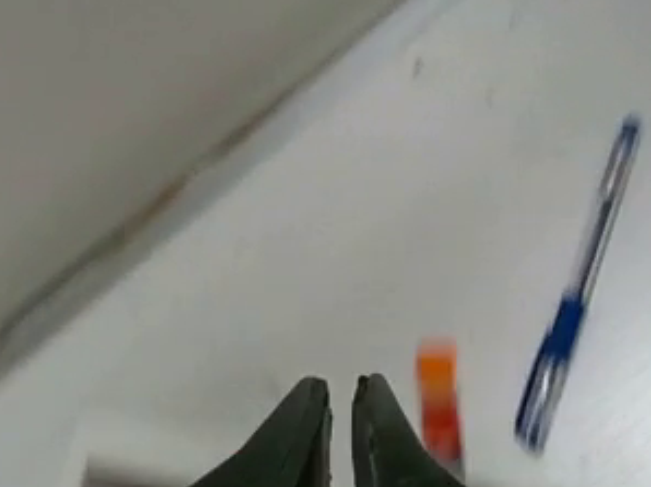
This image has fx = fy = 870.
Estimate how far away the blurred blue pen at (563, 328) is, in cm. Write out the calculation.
Actual size ≈ 15.3 cm
Endpoints: (524, 447), (635, 116)
Size in pixels = √((635 - 524)² + (447 - 116)²) = 349 px
Depth = focal length · actual size / size in pixels = 870 · 15.3 / 349 = 38.1 cm
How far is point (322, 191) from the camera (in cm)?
44.2
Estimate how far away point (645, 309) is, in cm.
35.0
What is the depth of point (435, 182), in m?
0.414
